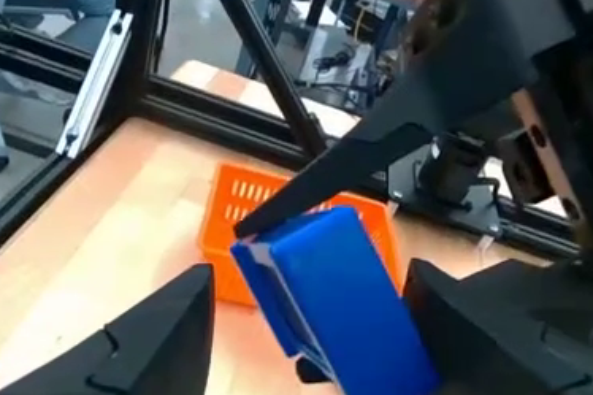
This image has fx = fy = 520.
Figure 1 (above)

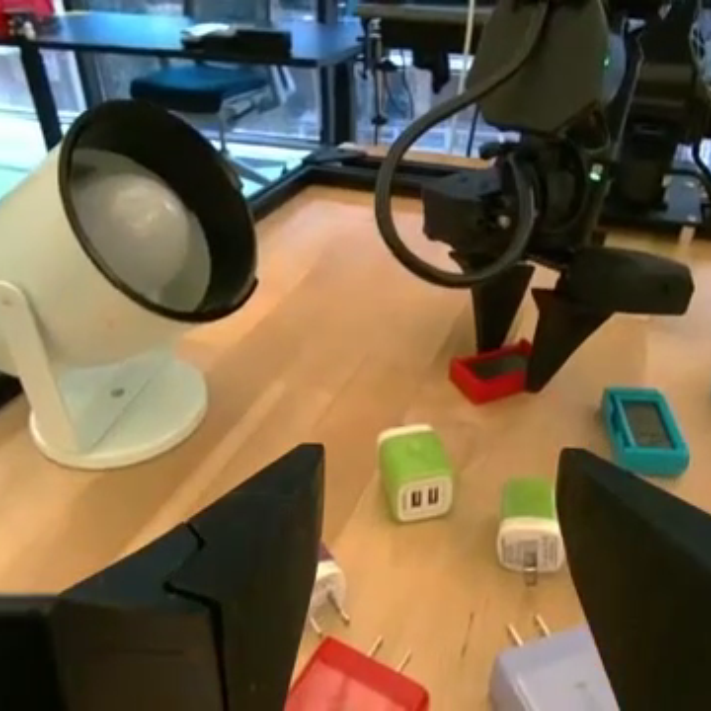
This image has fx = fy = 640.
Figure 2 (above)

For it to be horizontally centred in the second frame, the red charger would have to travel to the left.
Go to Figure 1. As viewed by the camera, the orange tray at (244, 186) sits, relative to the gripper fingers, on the left.
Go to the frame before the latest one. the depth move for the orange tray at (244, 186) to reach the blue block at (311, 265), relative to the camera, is closer
